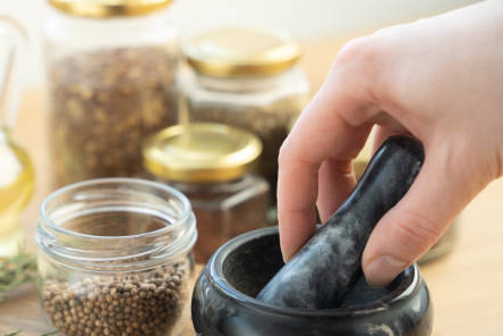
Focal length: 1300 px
Relative to the camera, the mortar and pestle at column 316, row 304 sits at a depth of 0.571 metres.
In the real world, the longest dimension of the glass jar at column 246, row 87 is about 0.120 metres.
Measured across, the glass jar at column 246, row 87 comes to 0.075 metres.
Seen from the camera, the stone pestle at column 347, row 232 lies at a depth of 0.567 metres.
